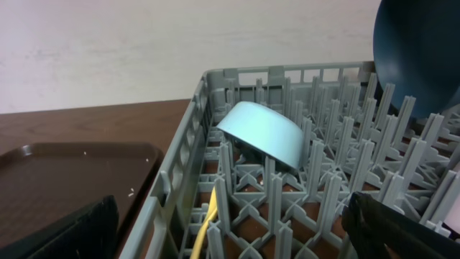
> Is it a move to the right to line the TCP up with the dark blue plate at pixel (x=421, y=50)? Yes or no?
Yes
> Is it a move to the right to line the TCP up with the light blue bowl at pixel (x=262, y=133)? Yes or no?
Yes
> What's the depth of the dark blue plate at pixel (x=421, y=50) in this frame, in inches? Leave out the unit.
14.0
> Say the depth of the light blue bowl at pixel (x=262, y=133). Report lengths in inches. Leave out the unit.
10.1
